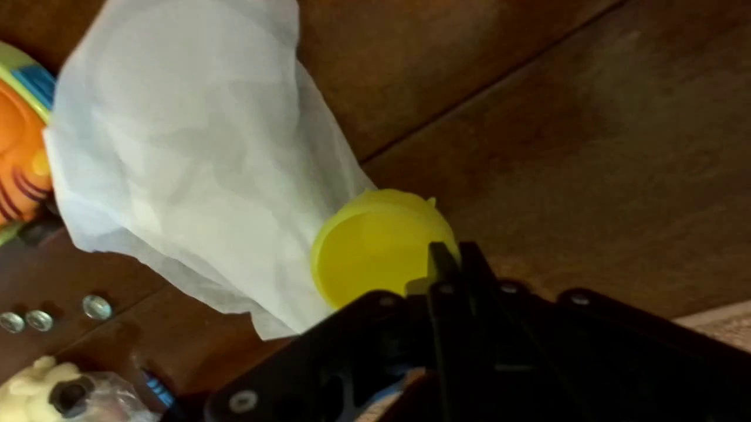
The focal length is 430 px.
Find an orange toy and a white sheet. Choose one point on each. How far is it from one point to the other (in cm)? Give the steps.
Orange toy: at (20, 153), depth ≈ 19.3 cm
White sheet: at (206, 157), depth ≈ 16.6 cm
Offset in the image plane ≈ 9.4 cm
Depth offset = 19.3 - 16.6 = 2.7 cm
Distance = sqrt(offset in the image plane^2 + depth offset^2) = sqrt(9.4^2 + 2.7^2) = 9.8 cm
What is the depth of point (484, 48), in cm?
16.6
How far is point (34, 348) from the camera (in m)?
0.365
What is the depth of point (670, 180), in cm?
17.6
